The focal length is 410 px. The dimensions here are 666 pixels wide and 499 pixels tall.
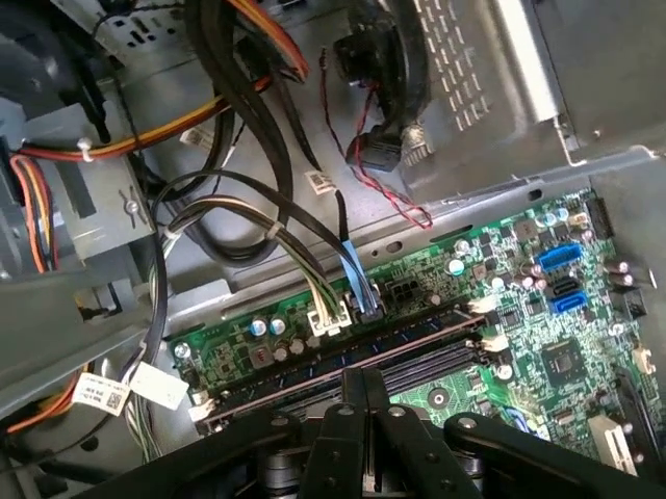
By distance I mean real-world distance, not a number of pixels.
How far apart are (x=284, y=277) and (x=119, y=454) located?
0.137 m

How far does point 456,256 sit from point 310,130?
105 millimetres

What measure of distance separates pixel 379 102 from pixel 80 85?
130 millimetres

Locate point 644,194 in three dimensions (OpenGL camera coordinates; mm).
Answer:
(150, 28, -196)

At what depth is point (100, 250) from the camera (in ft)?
0.559

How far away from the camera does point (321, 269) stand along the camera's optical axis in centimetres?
17.0

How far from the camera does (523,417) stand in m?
0.226

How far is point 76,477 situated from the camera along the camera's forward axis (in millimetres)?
225

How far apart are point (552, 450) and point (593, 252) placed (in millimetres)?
168

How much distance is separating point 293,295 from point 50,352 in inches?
4.35

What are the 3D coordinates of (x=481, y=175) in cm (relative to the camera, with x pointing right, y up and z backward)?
(4.7, 2.5, -13.1)

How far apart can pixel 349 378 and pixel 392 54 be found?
4.51 inches

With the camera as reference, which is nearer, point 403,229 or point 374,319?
point 374,319

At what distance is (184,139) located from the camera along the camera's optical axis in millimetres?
206

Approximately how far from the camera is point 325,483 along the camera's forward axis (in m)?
0.078

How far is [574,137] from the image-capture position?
87 mm

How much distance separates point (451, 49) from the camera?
0.385 feet

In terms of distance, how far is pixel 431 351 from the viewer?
8.56 inches

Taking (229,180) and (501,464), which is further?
(229,180)

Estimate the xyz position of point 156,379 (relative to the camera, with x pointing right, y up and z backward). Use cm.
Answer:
(-8.2, -5.8, -18.9)

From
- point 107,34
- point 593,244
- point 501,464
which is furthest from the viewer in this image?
point 593,244

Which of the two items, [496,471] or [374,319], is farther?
[374,319]

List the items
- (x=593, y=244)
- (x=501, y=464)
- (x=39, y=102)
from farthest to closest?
(x=593, y=244) > (x=39, y=102) > (x=501, y=464)
